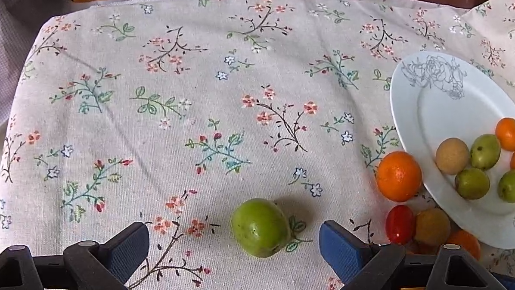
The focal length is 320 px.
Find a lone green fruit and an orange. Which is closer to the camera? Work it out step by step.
Lone green fruit: at (259, 234), depth ≈ 16.1 cm
Orange: at (398, 176), depth ≈ 18.7 cm
Depths: 16.1 < 18.7
Closer: lone green fruit
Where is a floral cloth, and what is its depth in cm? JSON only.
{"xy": [192, 93], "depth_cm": 23.7}
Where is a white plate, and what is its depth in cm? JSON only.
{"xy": [446, 106], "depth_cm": 25.4}
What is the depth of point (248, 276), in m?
0.173
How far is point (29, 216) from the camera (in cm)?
17.2
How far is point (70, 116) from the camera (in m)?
0.215
